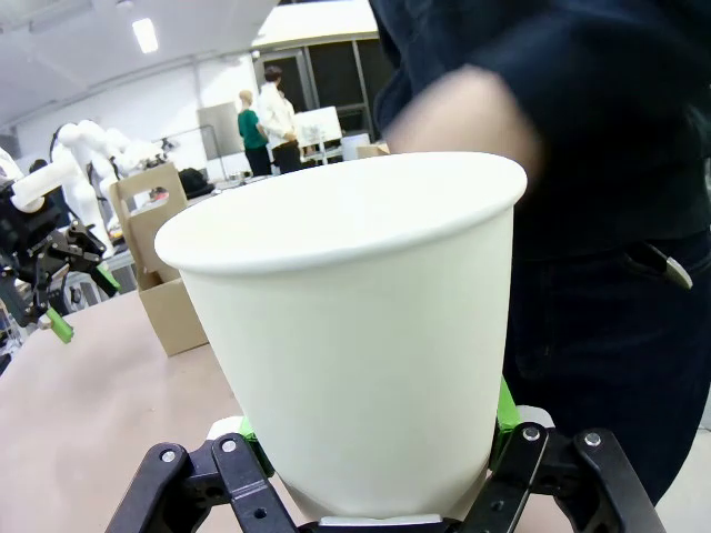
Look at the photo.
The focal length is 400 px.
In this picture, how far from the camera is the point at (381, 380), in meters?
0.069 meters
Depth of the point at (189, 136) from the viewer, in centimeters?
549.7 centimeters
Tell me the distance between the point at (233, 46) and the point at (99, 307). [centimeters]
580.4 centimeters
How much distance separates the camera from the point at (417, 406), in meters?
0.074 meters
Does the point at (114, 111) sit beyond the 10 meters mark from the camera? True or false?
false
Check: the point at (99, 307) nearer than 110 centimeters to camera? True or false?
true
